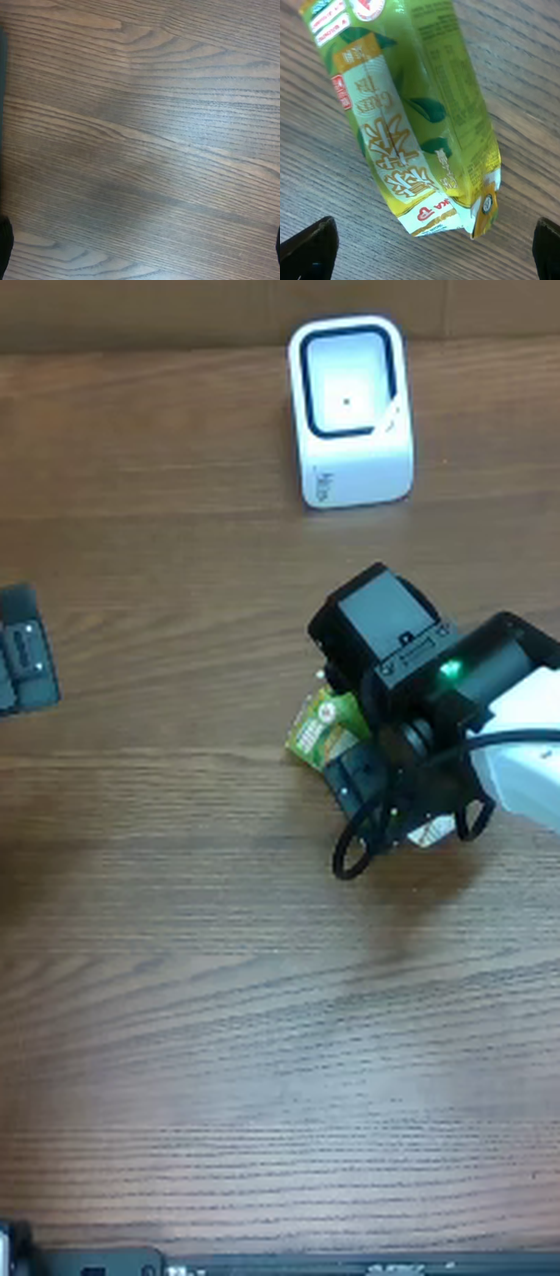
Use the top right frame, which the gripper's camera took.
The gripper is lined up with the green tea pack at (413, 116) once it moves 0.008 m to the left and 0.038 m up.
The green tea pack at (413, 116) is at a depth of 0.097 m.
